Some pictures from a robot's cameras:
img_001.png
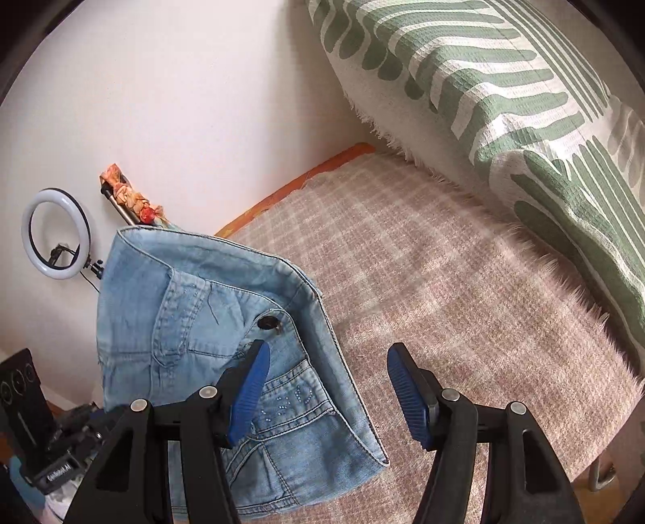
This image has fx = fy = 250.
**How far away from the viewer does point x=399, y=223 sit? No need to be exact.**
Point x=399, y=223 is at a depth of 29 cm.

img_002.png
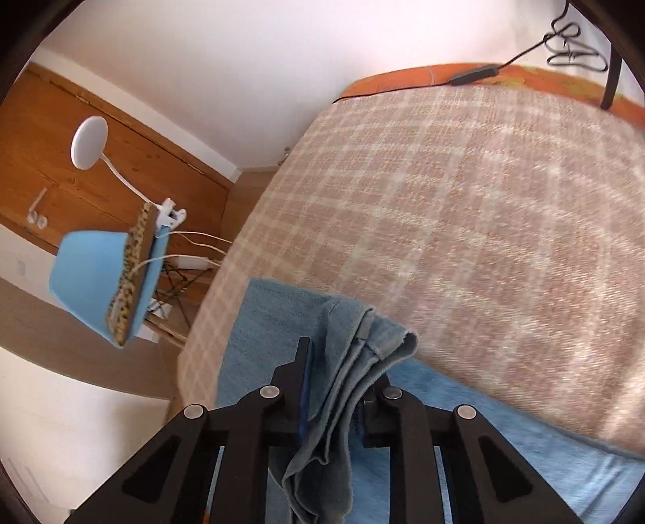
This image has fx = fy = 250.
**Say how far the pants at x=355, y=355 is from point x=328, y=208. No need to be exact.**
The distance separating the pants at x=355, y=355 and point x=328, y=208 is roughly 18 cm.

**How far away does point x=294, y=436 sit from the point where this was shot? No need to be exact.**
Point x=294, y=436 has a depth from the camera of 6 cm.

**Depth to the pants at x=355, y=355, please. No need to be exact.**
Looking through the camera, the pants at x=355, y=355 is about 9 cm away.

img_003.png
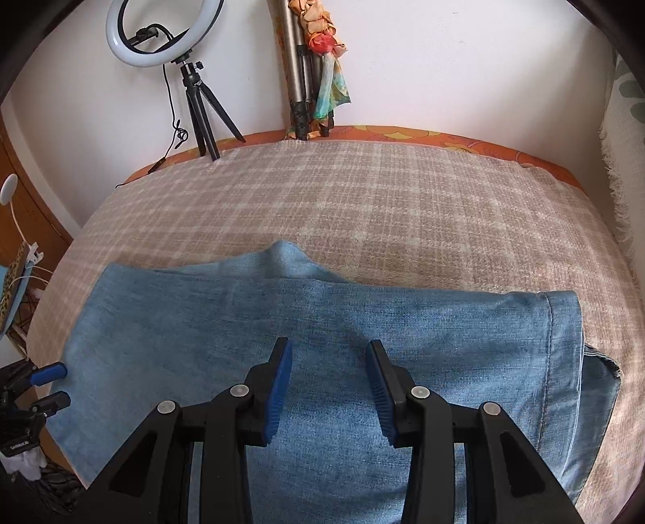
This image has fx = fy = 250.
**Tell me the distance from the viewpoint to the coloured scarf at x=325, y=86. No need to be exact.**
From the viewpoint of this photo, the coloured scarf at x=325, y=86 is 28 cm away.

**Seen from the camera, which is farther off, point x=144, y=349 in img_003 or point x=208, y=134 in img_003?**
Between point x=144, y=349 in img_003 and point x=208, y=134 in img_003, the one lying at greater depth is point x=208, y=134 in img_003.

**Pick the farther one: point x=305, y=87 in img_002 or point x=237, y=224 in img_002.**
Of the pair point x=305, y=87 in img_002 and point x=237, y=224 in img_002, the one farther out is point x=237, y=224 in img_002.

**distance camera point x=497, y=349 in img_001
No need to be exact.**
Along the camera's viewing axis, point x=497, y=349 in img_001 is 15 cm out.

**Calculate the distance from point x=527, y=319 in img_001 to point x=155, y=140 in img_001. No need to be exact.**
The distance separating point x=527, y=319 in img_001 and point x=155, y=140 in img_001 is roughly 68 cm.

